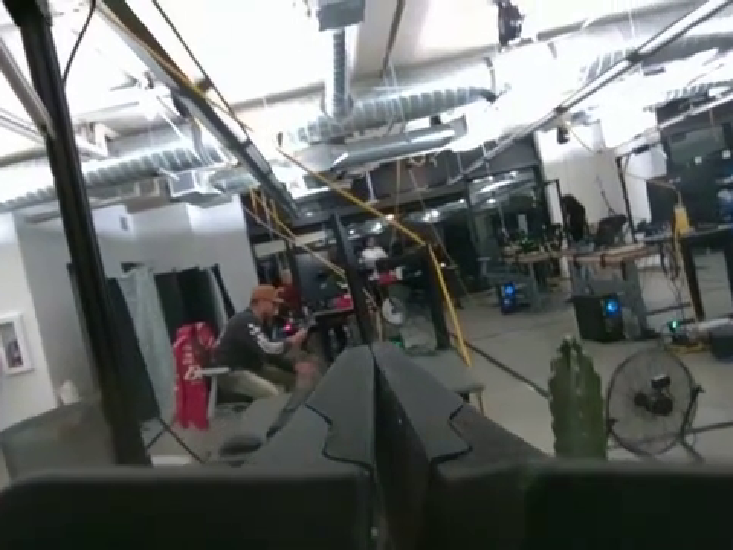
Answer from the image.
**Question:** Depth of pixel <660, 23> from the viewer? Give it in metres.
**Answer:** about 4.260 metres

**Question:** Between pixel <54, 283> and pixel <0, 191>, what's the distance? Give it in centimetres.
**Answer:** about 111.3 centimetres

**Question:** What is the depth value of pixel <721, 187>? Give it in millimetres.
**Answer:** about 4559 millimetres

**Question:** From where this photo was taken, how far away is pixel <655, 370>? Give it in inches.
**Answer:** about 102.9 inches

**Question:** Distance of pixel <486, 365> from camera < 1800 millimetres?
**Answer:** no

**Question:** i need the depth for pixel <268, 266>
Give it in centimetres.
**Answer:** about 501.8 centimetres

